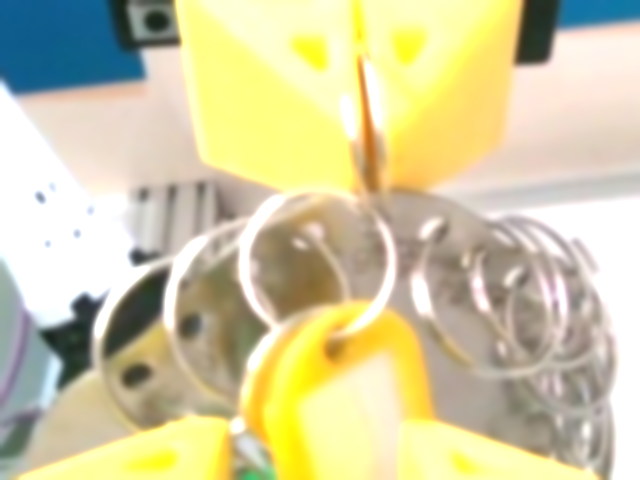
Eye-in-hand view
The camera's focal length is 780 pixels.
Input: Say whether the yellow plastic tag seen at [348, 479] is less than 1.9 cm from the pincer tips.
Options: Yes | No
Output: Yes
